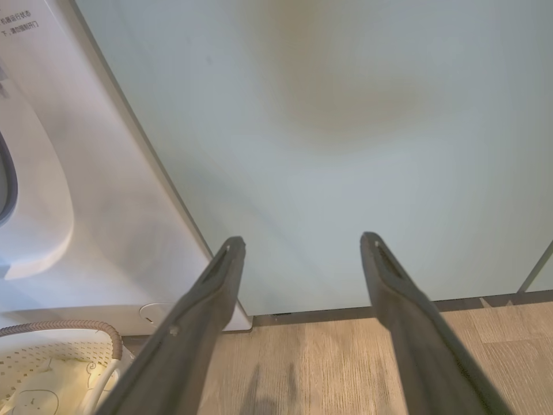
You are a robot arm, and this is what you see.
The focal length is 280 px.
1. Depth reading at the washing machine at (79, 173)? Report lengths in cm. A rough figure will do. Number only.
27
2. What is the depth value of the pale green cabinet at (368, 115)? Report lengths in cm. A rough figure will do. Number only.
22
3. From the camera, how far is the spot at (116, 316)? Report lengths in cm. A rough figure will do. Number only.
47
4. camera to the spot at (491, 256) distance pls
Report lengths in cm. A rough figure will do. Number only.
33
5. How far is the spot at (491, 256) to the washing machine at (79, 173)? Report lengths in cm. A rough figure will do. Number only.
46
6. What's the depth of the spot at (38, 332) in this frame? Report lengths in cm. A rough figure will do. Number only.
45
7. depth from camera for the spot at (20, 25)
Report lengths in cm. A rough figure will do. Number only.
19
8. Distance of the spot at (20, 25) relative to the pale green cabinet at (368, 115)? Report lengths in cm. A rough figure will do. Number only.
24
